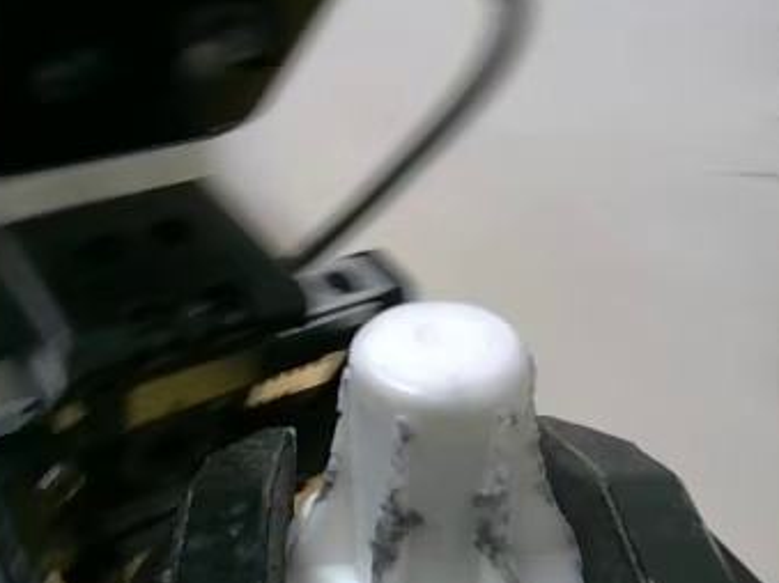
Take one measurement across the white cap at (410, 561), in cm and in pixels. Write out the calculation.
True span: about 2.4 cm
Edge pixels: (290, 561), (580, 561)
Span in pixels = 580 - 290 = 290 px
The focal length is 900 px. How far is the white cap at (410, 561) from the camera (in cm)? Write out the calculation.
Depth = focal length * true span / span in pixels = 900 * 2.4 / 290 = 7.4 cm
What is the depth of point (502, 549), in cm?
7.0
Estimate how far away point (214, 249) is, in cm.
13.2
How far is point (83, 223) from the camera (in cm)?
12.8
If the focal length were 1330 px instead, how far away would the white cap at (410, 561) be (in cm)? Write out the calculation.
Depth = focal length * true span / span in pixels = 1330 * 2.4 / 290 = 11.0 cm
